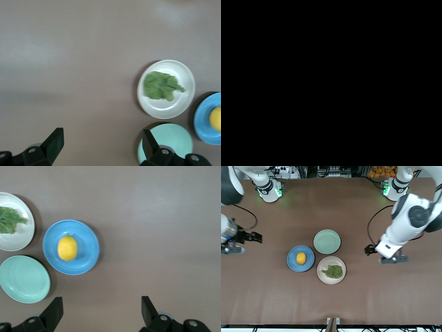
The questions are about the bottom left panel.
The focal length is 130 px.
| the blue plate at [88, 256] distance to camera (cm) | 49 |
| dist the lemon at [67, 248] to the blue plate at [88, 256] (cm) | 8 |
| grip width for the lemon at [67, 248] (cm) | 7 |
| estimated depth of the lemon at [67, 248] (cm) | 43 |
